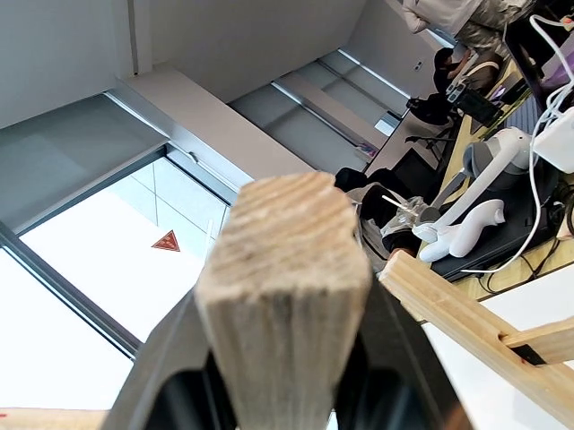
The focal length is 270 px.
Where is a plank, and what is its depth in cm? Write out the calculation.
Pixel: (282, 288)
Edges: (200, 275), (358, 324)
Apparent span = √((358 − 200)² + (324 − 275)²) = 165 px
Physical span ≈ 3.7 cm
Depth = focal length × physical span / apparent span = 270 × 3.7 / 165 = 6.1 cm
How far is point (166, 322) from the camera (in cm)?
7.0
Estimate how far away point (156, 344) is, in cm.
6.4
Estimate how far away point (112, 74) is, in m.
1.67
